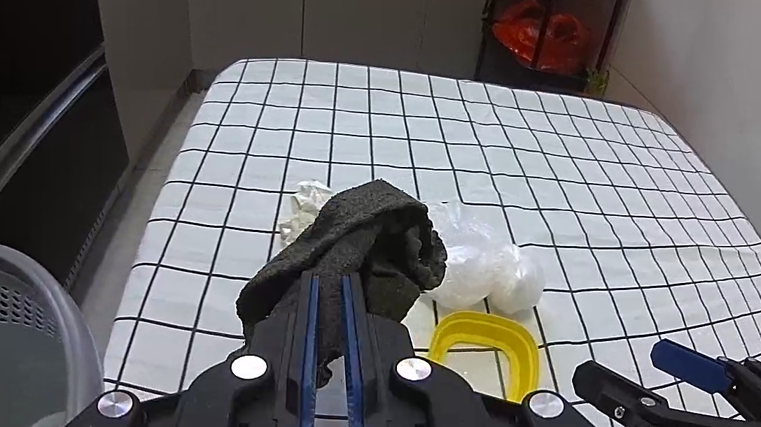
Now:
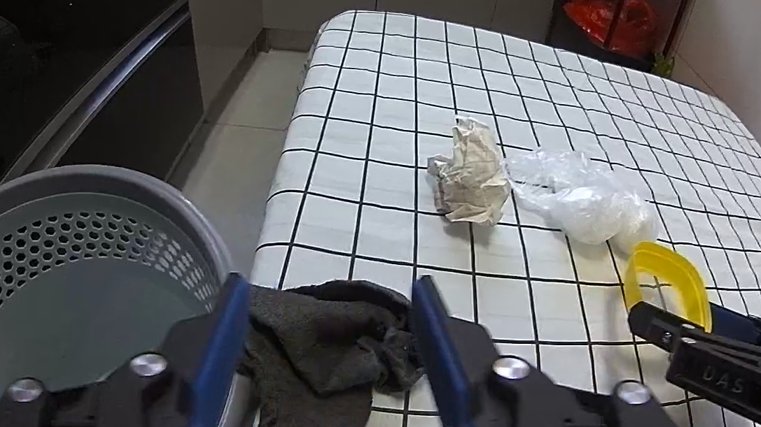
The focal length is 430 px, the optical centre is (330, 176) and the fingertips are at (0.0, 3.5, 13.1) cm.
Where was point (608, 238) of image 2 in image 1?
[480, 301]
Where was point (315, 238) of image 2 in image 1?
[161, 313]
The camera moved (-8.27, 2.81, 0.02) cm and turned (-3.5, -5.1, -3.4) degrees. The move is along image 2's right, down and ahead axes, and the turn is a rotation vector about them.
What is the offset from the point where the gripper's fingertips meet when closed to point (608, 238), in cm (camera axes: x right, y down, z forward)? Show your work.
Match in image 1: (480, 301)
Lens distortion: too large to triangulate
Depth ≈ 25.8 cm
Right of the camera ≈ 19.8 cm
Down from the camera ≈ 4.5 cm
Offset = (right, down, depth) - fingertips = (19.8, 4.5, 25.8) - (0.0, 3.5, 13.1) = (19.8, 1.0, 12.7) cm
Between the fingers? no
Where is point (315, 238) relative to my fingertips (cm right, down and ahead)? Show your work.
Match in image 1: (161, 313)
Lens distortion: too large to triangulate
Depth ≈ 27.0 cm
Right of the camera = (x - centre x) · depth / focal length = (315 - 330) · 27.0 / 430 = -0.9 cm
Down from the camera = (y - centre y) · depth / focal length = (238 - 176) · 27.0 / 430 = 3.9 cm
Offset = (right, down, depth) - fingertips = (-0.9, 3.9, 27.0) - (0.0, 3.5, 13.1) = (-0.9, 0.4, 13.9) cm
Between the fingers? no
